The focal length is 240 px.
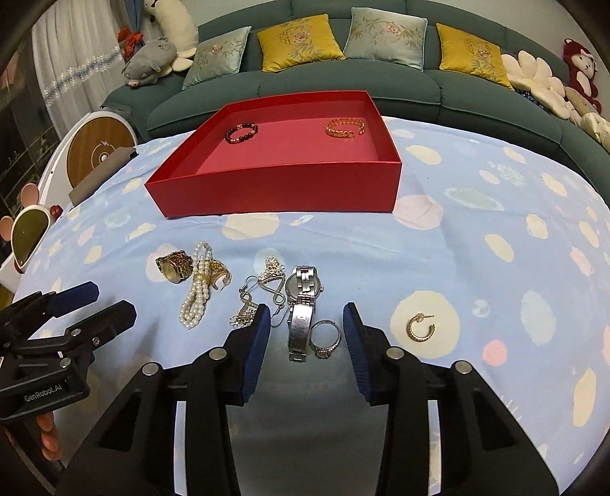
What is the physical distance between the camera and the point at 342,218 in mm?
194

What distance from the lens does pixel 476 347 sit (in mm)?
109

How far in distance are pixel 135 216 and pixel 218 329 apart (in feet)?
0.712

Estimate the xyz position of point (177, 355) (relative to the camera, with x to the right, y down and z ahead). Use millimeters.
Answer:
(-88, 74, 133)

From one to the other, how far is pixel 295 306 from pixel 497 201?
23.4 centimetres

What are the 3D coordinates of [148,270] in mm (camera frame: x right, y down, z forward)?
(-147, 21, 185)

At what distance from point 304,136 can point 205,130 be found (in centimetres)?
14.4

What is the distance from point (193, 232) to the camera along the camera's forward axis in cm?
20.4

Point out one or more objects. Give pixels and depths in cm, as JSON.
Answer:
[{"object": "cloth", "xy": [457, 237], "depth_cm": 16.5}, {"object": "silver watch", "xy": [300, 305], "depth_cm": 12.7}, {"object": "red box", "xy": [275, 183], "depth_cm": 18.1}]

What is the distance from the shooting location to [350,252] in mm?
170

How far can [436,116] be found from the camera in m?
0.688

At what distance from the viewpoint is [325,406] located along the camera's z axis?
0.106m

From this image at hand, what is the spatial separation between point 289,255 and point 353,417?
0.393ft

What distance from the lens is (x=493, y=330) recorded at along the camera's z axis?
0.369ft

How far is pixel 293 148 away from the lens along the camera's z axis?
0.936 ft

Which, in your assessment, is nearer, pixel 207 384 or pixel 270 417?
pixel 207 384

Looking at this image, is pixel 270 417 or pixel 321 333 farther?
pixel 321 333

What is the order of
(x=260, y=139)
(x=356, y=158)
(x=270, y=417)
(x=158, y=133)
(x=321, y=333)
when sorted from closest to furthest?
(x=270, y=417) < (x=321, y=333) < (x=356, y=158) < (x=260, y=139) < (x=158, y=133)
